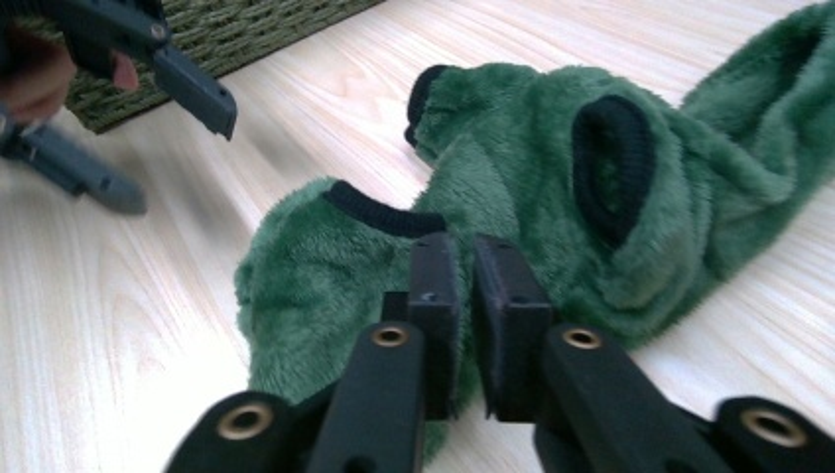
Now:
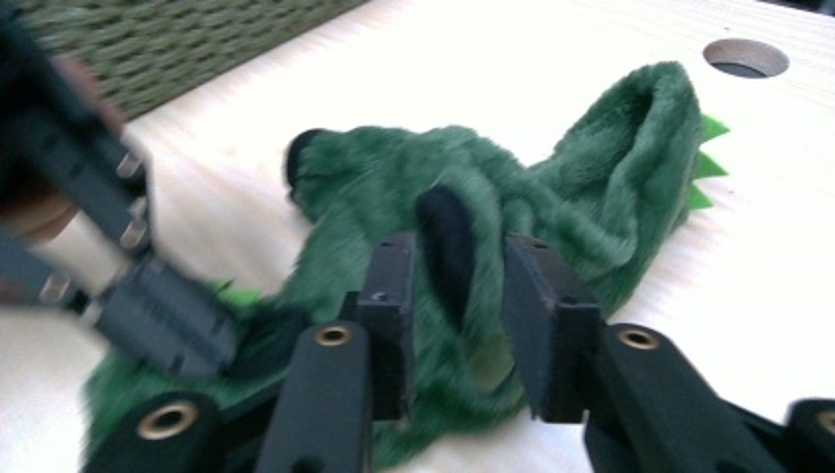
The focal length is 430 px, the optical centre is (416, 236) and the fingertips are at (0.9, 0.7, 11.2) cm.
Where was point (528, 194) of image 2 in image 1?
[678, 124]
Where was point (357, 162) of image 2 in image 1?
[485, 96]
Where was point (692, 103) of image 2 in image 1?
out of view
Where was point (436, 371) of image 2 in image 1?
[570, 289]
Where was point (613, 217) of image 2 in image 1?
[768, 155]
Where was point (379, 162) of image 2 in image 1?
[507, 98]
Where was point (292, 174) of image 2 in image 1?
[416, 107]
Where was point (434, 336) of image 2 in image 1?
[571, 253]
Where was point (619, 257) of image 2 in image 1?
[776, 194]
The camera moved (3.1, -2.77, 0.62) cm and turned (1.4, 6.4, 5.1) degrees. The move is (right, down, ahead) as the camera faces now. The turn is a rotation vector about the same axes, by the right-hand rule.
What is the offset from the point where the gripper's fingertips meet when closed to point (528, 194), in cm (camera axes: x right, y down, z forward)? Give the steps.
Match in image 1: (678, 124)
Lens distortion: small
Without the rotation = (678, 124) rotated by (-1.4, -6.4, -5.1) degrees = (605, 122)
Disparity in x = 605 - 528 = 77 px
Pixels from centre = 605 - 416 = 189 px
Depth = (focal length * move right - pixels from centre * move ahead) / disparity = (430 * 3.1 - 189 * 0.62) / 77 = (1333 - 117.18) / 77 = 1215.82 / 77 = 15.8 cm
Right of the camera = (x - centre x) * depth / focal length = (528 - 416) * 15.8 / 430 = 4.1 cm
Down from the camera = (y - centre y) * depth / focal length = (194 - 236) * 15.8 / 430 = -1.5 cm
Offset = (right, down, depth) - fingertips = (4.1, -1.5, 15.8) - (0.9, 0.7, 11.2) = (3.2, -2.2, 4.6) cm
Would the fingertips close on that exact spot? no
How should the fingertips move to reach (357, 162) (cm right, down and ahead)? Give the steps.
Match in image 1: (485, 96)
Lens distortion: small
Without the rotation = (485, 96) rotated by (-1.4, -6.4, -5.1) degrees = (424, 105)
Disparity in x = 424 - 357 = 67 px
Pixels from centre = 424 - 416 = 8 px
Depth = (focal length * move right - pixels from centre * move ahead) / disparity = (430 * 3.1 - 8 * 0.62) / 67 = (1333 - 4.96) / 67 = 1328.04 / 67 = 19.8 cm
Right of the camera = (x - centre x) * depth / focal length = (357 - 416) * 19.8 / 430 = -2.7 cm
Down from the camera = (y - centre y) * depth / focal length = (162 - 236) * 19.8 / 430 = -3.4 cm
Offset = (right, down, depth) - fingertips = (-2.7, -3.4, 19.8) - (0.9, 0.7, 11.2) = (-3.6, -4.1, 8.6) cm
Would the fingertips close on that exact spot? no
